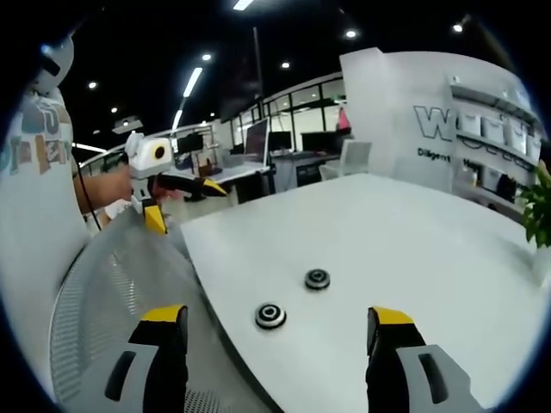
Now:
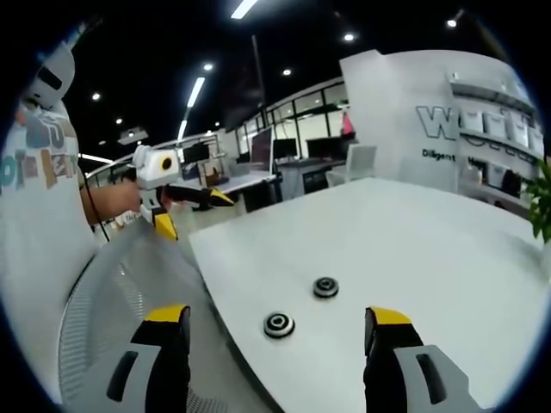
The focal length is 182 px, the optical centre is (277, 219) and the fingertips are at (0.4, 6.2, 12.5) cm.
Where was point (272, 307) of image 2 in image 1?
[264, 298]
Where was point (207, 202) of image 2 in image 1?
[200, 192]
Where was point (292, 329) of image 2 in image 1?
[283, 320]
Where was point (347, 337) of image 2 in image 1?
[339, 330]
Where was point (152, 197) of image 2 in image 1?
[144, 187]
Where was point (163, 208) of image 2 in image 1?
[153, 200]
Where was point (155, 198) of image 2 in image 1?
[146, 188]
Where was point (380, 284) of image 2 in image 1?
[372, 278]
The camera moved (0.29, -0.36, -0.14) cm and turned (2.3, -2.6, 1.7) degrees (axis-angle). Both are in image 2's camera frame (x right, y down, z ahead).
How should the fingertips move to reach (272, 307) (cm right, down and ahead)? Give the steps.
In image 1: (264, 298)
Lens distortion: small
With the camera's turn undone = (264, 298) rotated by (-2.3, 2.6, -1.7) degrees = (275, 307)
Disparity in x = 275 - 272 = 3 px, too small to triangulate
Depth by eye: about 27.4 cm
Right of the camera: about -0.8 cm
Down from the camera: about 14.5 cm
Offset = (right, down, depth) - fingertips = (-0.8, 14.5, 27.4) - (0.4, 6.2, 12.5) = (-1.2, 8.3, 14.9) cm
Would the fingertips close on that exact spot? no
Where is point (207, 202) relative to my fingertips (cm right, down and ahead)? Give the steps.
In image 1: (200, 192)
Lens distortion: small
With the camera's turn undone = (200, 192) rotated by (-2.3, 2.6, -1.7) degrees = (209, 202)
Disparity in x = 209 - 207 = 2 px, too small to triangulate
Depth by eye: about 31.0 cm
Right of the camera: about -12.5 cm
Down from the camera: about -3.0 cm
Offset = (right, down, depth) - fingertips = (-12.5, -3.0, 31.0) - (0.4, 6.2, 12.5) = (-12.9, -9.2, 18.5) cm
Would the fingertips close on that exact spot? no
